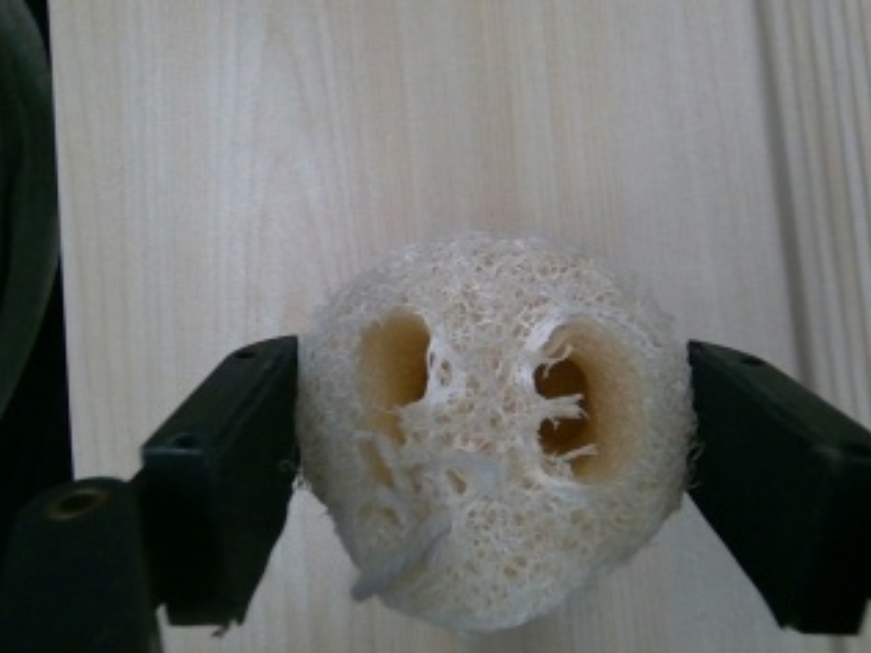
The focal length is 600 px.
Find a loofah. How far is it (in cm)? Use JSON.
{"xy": [497, 414], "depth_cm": 8.2}
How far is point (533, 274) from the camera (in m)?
0.085
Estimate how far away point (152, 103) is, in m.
0.181
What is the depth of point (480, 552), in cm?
8.0
